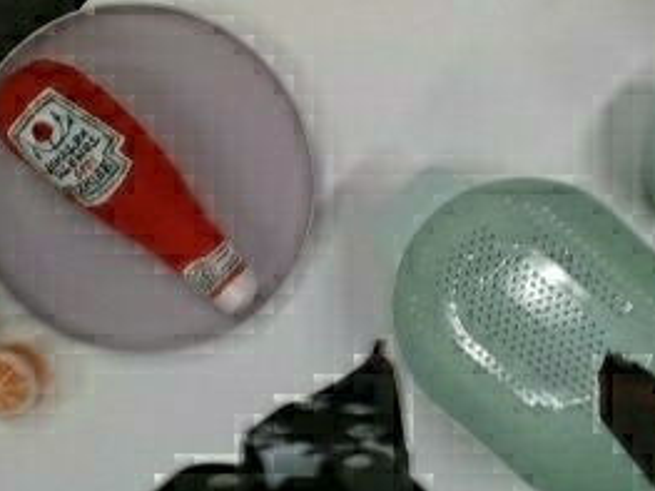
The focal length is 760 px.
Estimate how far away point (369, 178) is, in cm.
57.9
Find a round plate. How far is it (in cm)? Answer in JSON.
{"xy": [240, 115], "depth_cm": 56.3}
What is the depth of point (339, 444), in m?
0.114
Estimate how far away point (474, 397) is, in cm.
53.3
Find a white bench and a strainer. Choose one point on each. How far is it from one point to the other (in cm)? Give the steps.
White bench: at (461, 78), depth ≈ 58.1 cm
Strainer: at (564, 330), depth ≈ 53.5 cm
Gap in the image plane ≈ 19.7 cm
Depth gap = 58.1 - 53.5 = 4.6 cm
Straight-line distance = sqrt(gap in the image plane^2 + depth gap^2) = sqrt(19.7^2 + 4.6^2) = 20.2 cm
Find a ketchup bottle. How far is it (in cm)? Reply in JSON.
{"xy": [120, 185], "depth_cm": 50.7}
